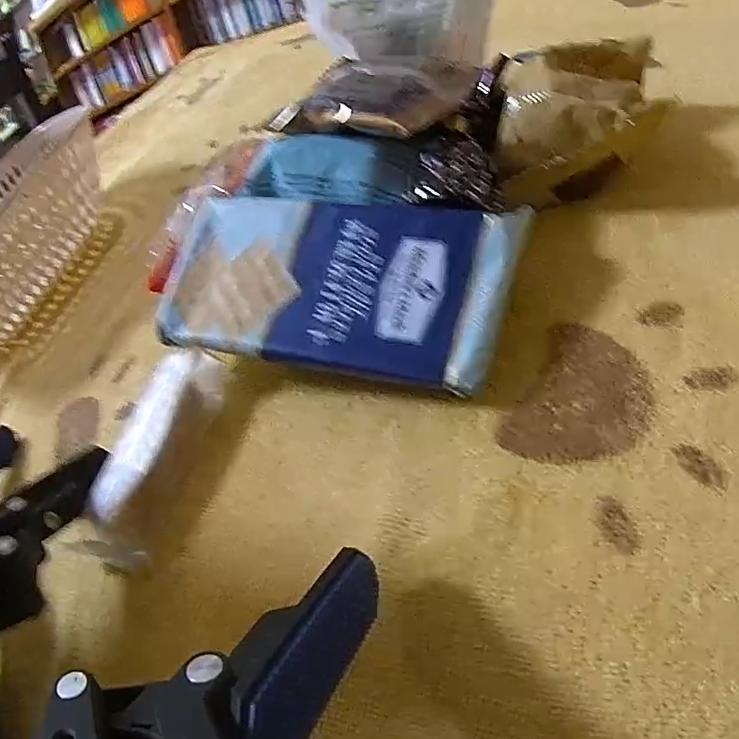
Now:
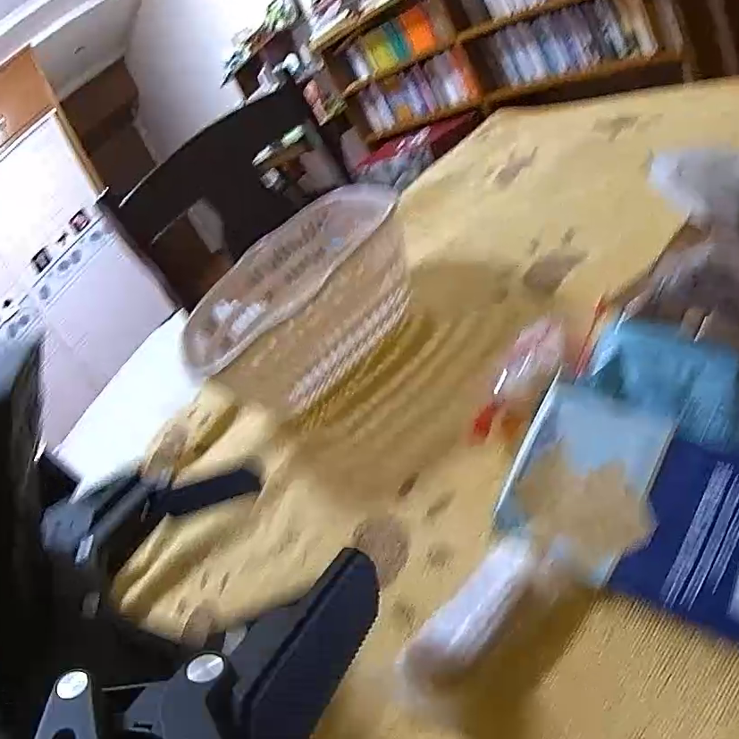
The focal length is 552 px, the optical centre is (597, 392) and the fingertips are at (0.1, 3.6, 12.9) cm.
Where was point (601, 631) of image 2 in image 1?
[269, 416]
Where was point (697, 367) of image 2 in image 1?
[335, 155]
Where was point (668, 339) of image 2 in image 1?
[309, 138]
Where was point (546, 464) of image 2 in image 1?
[199, 265]
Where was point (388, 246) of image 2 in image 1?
[78, 152]
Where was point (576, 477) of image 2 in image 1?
[225, 265]
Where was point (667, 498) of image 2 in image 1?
[306, 259]
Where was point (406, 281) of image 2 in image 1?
[96, 195]
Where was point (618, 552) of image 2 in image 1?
[266, 319]
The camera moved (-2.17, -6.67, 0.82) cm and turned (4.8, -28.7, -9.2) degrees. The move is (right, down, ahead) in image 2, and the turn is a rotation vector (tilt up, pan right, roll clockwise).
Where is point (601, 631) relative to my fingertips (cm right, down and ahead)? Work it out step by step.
Same point in image 1: (269, 416)
Lens distortion: too large to triangulate
Estimated depth ≈ 17.2 cm
Right of the camera ≈ 0.1 cm
Down from the camera ≈ 8.0 cm
Offset = (right, down, depth) - fingertips = (0.1, 8.0, 17.2) - (0.1, 3.6, 12.9) = (0.0, 4.4, 4.3) cm
Between the fingers? no
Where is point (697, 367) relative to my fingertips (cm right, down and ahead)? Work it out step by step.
Same point in image 1: (335, 155)
Lens distortion: too large to triangulate
Estimated depth ≈ 18.6 cm
Right of the camera = (x - centre x) * depth / focal length = (697 - 597) * 18.6 / 552 = 3.4 cm
Down from the camera = (y - centre y) * depth / focal length = (367 - 392) * 18.6 / 552 = -0.8 cm
Offset = (right, down, depth) - fingertips = (3.4, -0.8, 18.6) - (0.1, 3.6, 12.9) = (3.3, -4.4, 5.7) cm
Between the fingers? no
